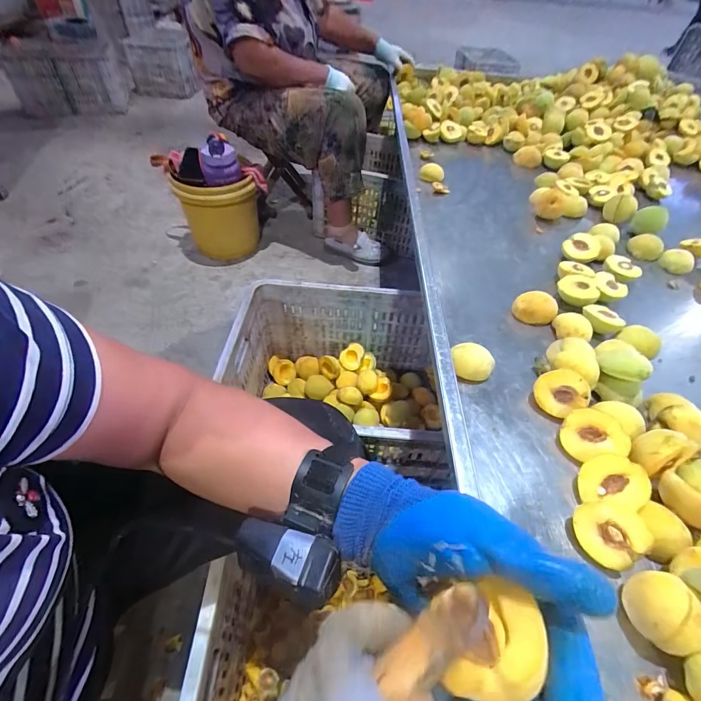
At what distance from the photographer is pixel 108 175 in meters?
1.85

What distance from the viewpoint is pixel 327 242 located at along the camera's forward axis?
4.447 ft

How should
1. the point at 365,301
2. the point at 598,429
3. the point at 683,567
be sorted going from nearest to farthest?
the point at 683,567, the point at 598,429, the point at 365,301

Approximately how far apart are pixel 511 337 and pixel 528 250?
26.4cm

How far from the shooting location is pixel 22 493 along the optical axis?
209mm

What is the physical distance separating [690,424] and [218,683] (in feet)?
2.03

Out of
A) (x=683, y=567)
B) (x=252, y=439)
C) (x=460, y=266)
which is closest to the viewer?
(x=252, y=439)

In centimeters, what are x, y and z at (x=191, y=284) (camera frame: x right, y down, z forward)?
(-52.7, -22.1, 120.7)

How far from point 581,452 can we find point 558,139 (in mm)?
945

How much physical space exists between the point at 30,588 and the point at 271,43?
1327 millimetres

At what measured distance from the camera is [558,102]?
1.12m

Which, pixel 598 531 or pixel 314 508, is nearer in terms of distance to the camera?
pixel 314 508

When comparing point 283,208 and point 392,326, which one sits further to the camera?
point 283,208

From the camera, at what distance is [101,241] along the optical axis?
4.749 feet

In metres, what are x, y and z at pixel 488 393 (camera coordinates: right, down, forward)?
(0.178, 0.056, 0.467)

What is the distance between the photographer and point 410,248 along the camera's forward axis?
4.276 ft

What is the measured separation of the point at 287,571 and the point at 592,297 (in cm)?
59.7

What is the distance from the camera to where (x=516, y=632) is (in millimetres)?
175

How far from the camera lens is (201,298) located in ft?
3.84

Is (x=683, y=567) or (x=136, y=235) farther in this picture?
(x=136, y=235)

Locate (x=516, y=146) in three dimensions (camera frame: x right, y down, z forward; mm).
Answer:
(458, -563, 1003)

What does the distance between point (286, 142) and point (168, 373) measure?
1.08 meters

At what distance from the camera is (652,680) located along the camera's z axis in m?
0.29
